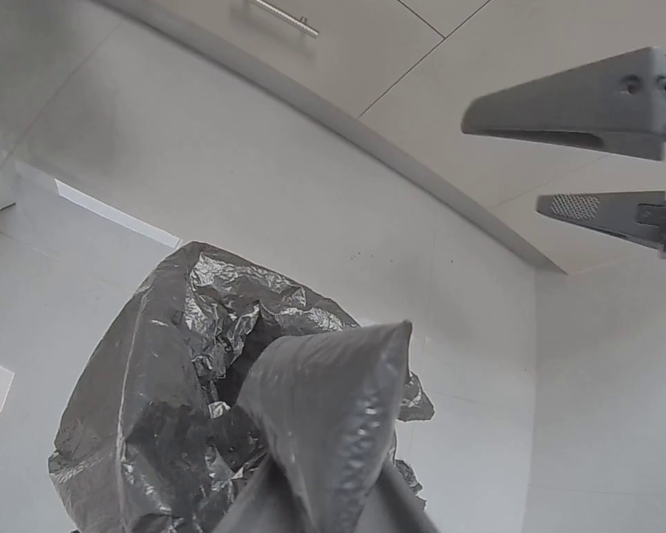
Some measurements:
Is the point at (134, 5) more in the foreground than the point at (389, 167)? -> yes
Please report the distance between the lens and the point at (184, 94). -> 22 inches
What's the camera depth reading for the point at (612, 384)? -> 29 inches
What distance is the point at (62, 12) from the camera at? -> 17 inches
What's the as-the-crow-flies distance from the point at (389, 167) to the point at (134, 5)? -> 25 inches
